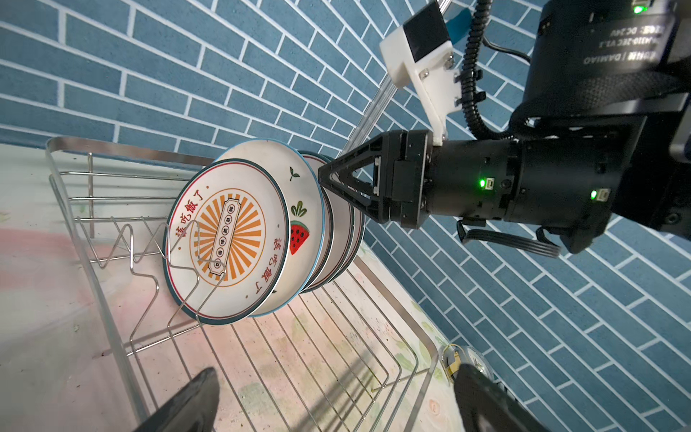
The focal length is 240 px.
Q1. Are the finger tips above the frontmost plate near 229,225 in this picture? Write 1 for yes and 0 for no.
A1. 0.

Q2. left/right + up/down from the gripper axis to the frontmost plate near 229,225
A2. Left by 5.0 in, then down by 1.4 in.

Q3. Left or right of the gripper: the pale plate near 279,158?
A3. Left.

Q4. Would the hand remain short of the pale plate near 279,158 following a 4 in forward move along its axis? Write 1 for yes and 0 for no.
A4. 1

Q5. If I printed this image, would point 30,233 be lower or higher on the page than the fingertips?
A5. Higher.

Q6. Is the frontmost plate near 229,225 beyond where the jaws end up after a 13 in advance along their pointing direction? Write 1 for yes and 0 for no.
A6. 0

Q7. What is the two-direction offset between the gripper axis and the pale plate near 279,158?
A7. Left by 2.6 in, then up by 1.4 in.

